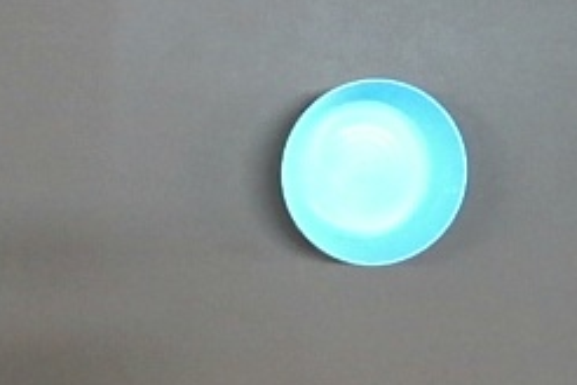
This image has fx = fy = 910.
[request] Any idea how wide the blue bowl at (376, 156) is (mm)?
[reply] Approx. 121 millimeters.
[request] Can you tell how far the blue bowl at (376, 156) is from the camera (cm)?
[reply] Approx. 62 centimeters.
